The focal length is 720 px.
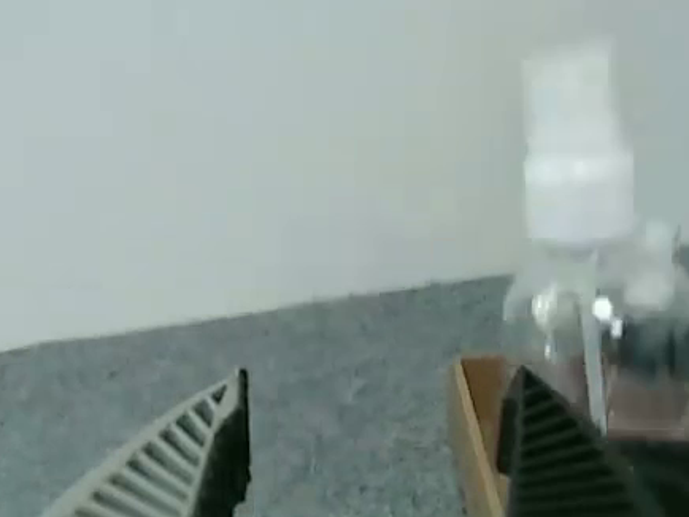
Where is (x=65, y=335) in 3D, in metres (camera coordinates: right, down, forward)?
(-0.270, 0.075, 0.687)

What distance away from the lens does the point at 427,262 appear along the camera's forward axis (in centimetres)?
69.0

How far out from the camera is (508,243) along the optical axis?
2.287 feet

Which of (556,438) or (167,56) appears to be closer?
(556,438)

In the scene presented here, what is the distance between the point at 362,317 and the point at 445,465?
0.633 feet

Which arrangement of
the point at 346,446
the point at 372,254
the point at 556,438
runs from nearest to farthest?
the point at 556,438, the point at 346,446, the point at 372,254

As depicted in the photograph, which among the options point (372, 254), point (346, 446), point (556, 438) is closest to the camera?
point (556, 438)

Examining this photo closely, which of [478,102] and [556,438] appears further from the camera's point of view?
[478,102]

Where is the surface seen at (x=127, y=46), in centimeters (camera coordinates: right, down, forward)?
(-17.3, -16.9, 57.2)

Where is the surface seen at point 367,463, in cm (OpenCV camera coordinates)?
(1.5, 13.7, 47.6)

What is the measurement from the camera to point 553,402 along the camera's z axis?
0.118 metres

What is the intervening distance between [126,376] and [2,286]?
178 millimetres

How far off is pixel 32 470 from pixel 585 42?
1.782 ft

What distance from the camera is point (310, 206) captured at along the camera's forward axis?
2.124 ft

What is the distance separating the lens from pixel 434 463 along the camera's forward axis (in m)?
0.477

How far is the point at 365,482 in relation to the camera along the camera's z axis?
0.460 m

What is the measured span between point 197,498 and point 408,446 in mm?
417

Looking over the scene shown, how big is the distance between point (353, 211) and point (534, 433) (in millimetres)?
551

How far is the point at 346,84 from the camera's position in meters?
0.607

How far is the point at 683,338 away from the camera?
0.623 feet

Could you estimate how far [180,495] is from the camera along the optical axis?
0.303 ft

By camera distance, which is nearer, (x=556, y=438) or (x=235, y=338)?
(x=556, y=438)

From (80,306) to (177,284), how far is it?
9.6 cm
